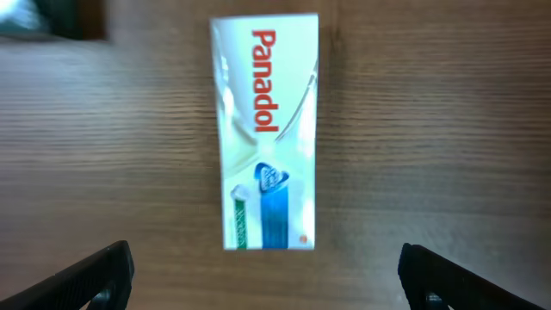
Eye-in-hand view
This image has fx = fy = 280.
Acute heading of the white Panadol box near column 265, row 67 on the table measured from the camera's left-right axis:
89°
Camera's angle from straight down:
13°
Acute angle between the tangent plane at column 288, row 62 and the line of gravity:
87°
